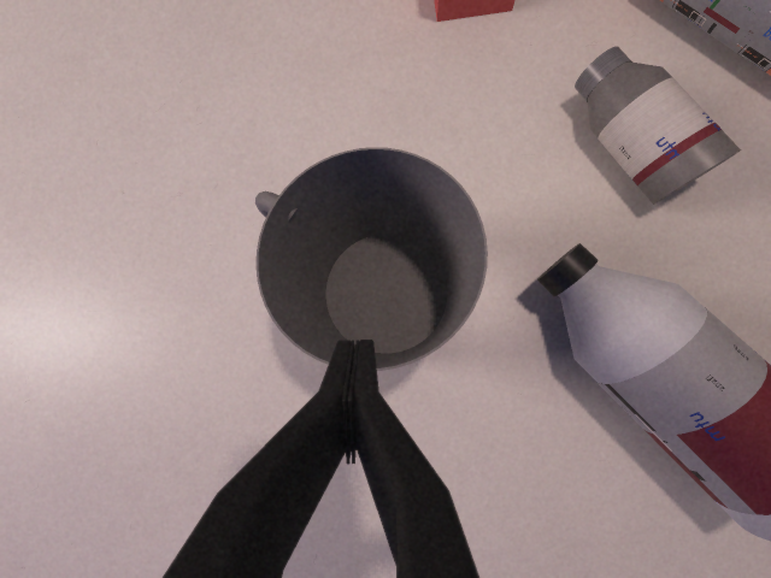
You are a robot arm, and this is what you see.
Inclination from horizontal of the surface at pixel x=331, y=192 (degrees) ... 85°
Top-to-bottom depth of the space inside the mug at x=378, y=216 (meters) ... 0.087 metres
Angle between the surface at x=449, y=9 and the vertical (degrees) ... 0°
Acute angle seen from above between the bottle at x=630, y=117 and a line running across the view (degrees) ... 60°
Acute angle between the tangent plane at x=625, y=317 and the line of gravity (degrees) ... 54°
